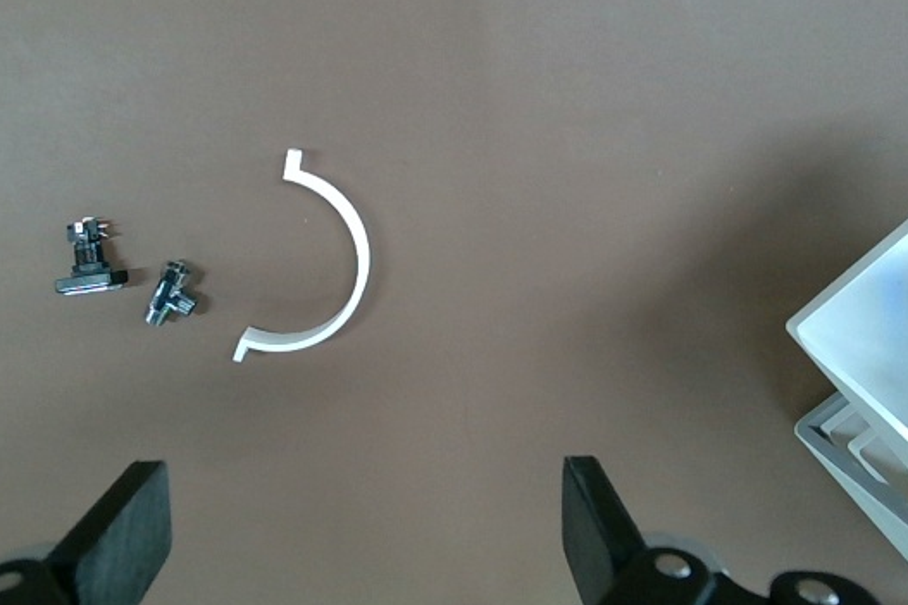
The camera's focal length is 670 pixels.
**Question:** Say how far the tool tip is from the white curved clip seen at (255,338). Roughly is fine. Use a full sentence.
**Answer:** Measured at the fingertips, my distance to the white curved clip seen at (255,338) is 18 inches.

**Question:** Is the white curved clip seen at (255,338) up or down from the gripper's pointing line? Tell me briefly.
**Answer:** It's down.

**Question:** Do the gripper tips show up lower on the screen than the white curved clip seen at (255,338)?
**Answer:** Yes.

